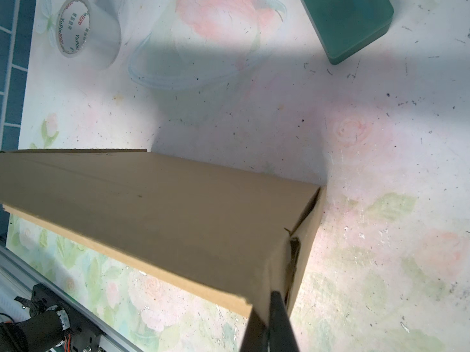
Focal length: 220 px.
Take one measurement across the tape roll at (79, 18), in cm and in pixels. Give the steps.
Real span ≈ 8.6 cm
Edge pixels: (75, 59), (100, 8)
Apparent span = √((100 − 75)² + (59 − 8)²) = 57 px
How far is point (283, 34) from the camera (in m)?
0.279
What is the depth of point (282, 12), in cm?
27.9
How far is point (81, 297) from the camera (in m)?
0.419
